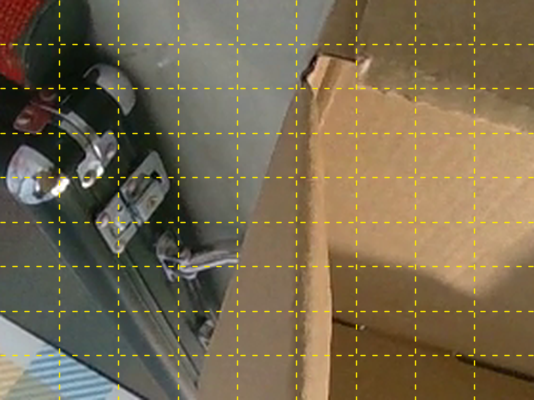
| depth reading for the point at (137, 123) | 0.31 metres |
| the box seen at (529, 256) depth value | 0.20 metres |
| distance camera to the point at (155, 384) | 0.44 metres |
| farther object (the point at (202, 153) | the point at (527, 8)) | the point at (202, 153) |
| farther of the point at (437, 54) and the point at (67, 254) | the point at (67, 254) |
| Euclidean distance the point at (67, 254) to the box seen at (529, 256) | 0.19 metres |
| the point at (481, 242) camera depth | 0.20 metres |
